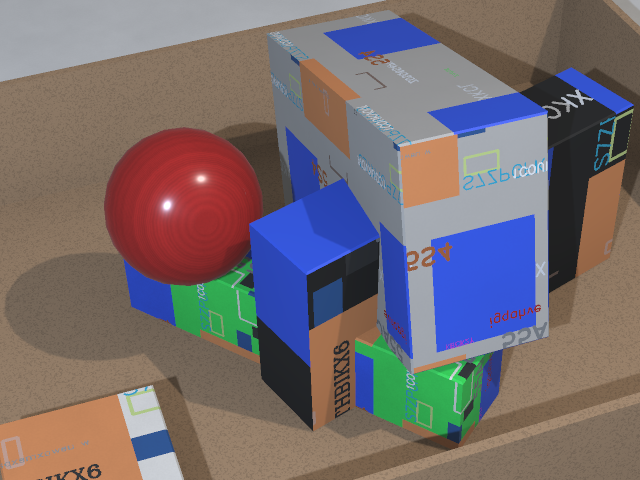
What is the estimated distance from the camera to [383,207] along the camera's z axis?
1.654 ft

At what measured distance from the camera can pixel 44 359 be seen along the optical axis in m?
0.598

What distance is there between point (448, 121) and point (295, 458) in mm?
161

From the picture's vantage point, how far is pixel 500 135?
487 mm

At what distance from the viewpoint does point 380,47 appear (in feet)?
1.882

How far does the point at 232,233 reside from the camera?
0.537 m

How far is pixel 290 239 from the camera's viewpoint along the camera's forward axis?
516 millimetres

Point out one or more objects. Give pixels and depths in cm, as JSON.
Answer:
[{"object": "box", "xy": [423, 179], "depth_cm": 48.3}]

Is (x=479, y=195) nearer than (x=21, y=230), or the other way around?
(x=479, y=195)

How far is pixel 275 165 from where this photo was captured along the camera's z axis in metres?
0.705

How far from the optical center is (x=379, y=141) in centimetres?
49.1

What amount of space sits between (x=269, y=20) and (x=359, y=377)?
13.32 inches

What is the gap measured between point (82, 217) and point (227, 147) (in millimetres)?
158

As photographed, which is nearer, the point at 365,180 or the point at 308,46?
the point at 365,180

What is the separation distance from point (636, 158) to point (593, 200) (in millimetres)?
106

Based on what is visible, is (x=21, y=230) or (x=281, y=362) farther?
(x=21, y=230)

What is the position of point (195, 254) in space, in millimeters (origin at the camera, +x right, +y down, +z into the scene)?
(-51, 6, 533)

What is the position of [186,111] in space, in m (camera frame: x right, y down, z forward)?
(-0.071, -0.068, 0.688)
